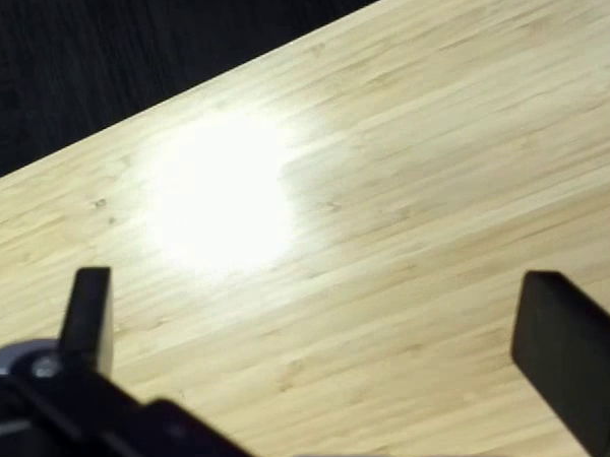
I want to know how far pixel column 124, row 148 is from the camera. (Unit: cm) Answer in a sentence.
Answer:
In camera coordinates, pixel column 124, row 148 has a depth of 48.9 centimeters.
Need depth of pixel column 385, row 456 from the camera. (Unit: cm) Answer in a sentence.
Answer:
The camera sees pixel column 385, row 456 at a depth of 50.2 centimeters.
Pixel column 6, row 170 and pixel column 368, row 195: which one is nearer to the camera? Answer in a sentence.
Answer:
Between pixel column 6, row 170 and pixel column 368, row 195, the one closer to the camera is pixel column 368, row 195.
